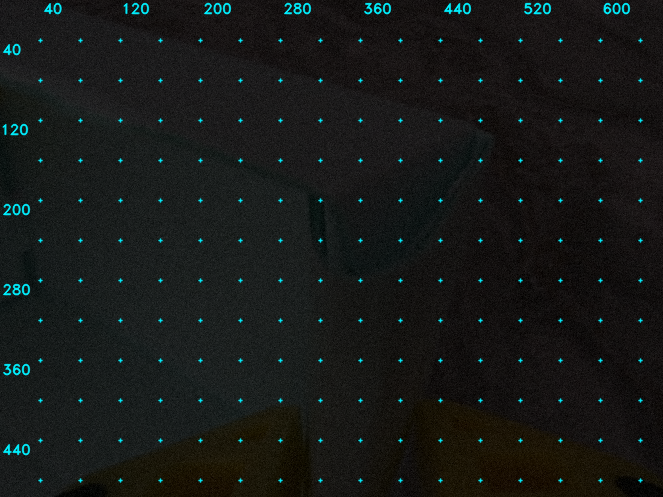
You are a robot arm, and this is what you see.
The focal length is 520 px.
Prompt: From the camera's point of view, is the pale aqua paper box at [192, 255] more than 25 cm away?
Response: No

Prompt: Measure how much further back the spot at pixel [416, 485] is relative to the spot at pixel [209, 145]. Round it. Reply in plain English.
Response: With the spot at pixel [209, 145] set to zero depth, the spot at pixel [416, 485] sits at 15 cm.

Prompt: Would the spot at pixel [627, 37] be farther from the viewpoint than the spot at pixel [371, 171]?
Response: Yes

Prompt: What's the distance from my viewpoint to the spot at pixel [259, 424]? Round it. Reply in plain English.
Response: From the lens, the spot at pixel [259, 424] is about 8 cm away.

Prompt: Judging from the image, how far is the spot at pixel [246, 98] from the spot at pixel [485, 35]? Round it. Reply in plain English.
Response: The direct distance between the spot at pixel [246, 98] and the spot at pixel [485, 35] works out to 34 cm.

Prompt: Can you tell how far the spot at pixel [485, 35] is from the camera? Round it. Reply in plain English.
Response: Along the camera's viewing axis, the spot at pixel [485, 35] is 37 cm out.

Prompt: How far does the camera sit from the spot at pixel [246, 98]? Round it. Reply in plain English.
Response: Along the camera's viewing axis, the spot at pixel [246, 98] is 8 cm out.

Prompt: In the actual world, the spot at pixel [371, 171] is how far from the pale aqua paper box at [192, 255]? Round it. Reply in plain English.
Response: The pale aqua paper box at [192, 255] lies at a distance from the spot at pixel [371, 171] of about 10 cm.

